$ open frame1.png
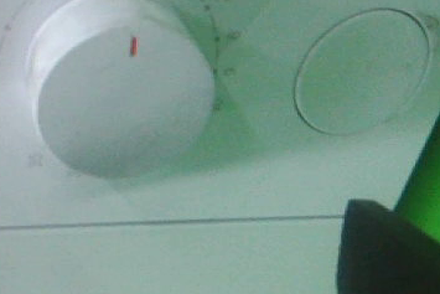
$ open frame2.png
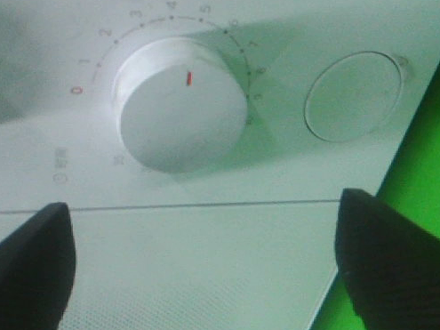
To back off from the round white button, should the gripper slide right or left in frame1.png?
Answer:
Left
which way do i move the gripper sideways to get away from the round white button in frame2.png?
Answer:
Left
